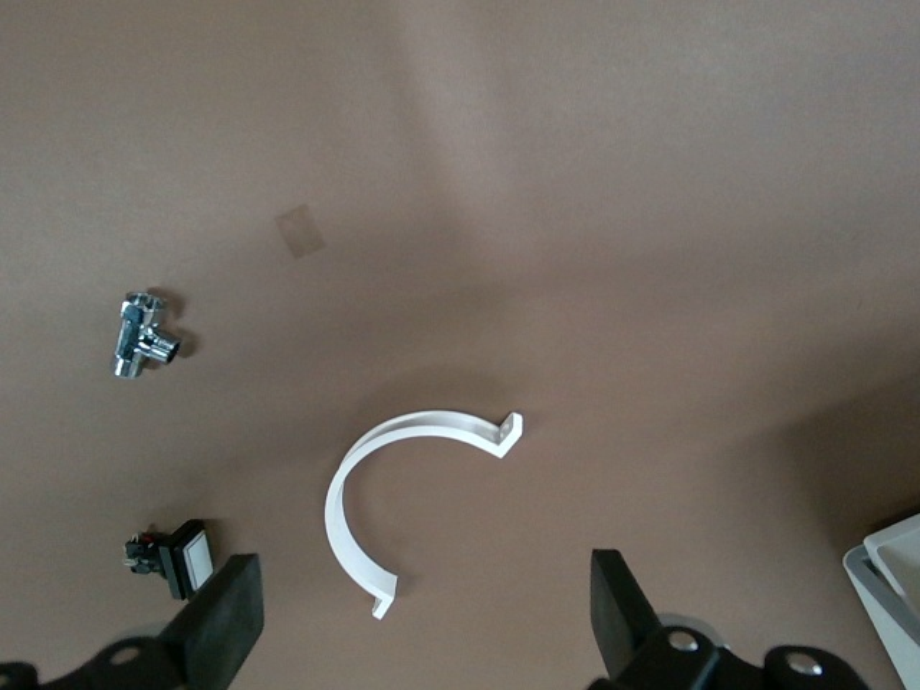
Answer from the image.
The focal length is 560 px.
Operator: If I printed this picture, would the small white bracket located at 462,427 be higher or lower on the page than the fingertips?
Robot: higher
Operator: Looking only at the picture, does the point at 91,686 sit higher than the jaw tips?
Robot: no
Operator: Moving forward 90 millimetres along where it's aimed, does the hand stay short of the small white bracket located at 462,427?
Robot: yes
